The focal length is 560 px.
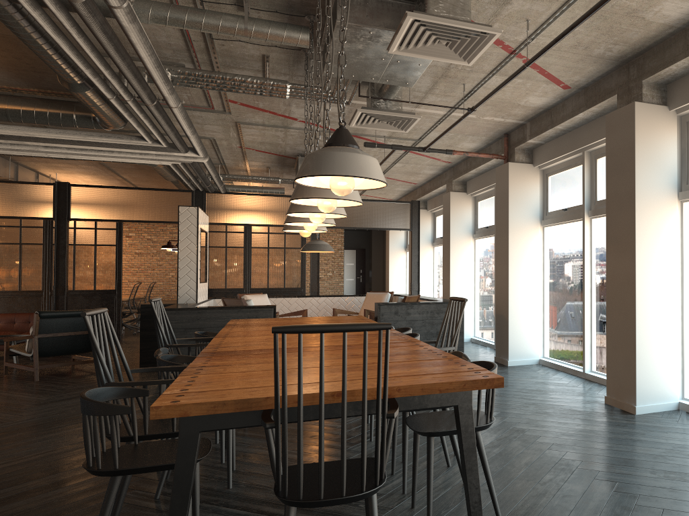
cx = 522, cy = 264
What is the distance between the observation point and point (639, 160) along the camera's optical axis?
15.7 ft

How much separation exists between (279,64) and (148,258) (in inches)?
444

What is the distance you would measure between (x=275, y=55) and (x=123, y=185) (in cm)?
934

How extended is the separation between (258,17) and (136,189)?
7.28m

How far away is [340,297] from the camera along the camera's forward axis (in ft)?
33.8

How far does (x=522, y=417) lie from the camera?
15.2 feet

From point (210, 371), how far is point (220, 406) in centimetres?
63

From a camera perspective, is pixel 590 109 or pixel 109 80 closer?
pixel 109 80

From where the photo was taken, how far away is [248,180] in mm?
9878

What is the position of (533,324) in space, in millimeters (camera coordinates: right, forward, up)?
(152, 7438, -815)

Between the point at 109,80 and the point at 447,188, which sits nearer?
the point at 109,80

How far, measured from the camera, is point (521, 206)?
24.3 feet

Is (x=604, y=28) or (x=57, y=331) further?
(x=57, y=331)

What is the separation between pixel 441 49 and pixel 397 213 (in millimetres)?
8016

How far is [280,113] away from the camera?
21.6 ft

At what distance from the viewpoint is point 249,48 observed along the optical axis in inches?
185

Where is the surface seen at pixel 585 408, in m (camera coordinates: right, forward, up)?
(0.57, 4.97, -1.28)

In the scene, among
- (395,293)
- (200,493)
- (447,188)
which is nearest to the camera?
(200,493)

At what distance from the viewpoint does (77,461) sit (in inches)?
140

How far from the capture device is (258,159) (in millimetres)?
9193

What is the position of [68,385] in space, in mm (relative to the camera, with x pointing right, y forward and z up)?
(-4887, 6043, -1323)

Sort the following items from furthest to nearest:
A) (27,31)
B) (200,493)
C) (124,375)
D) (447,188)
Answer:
(447,188) > (124,375) > (27,31) > (200,493)

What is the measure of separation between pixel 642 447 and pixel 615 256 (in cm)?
179
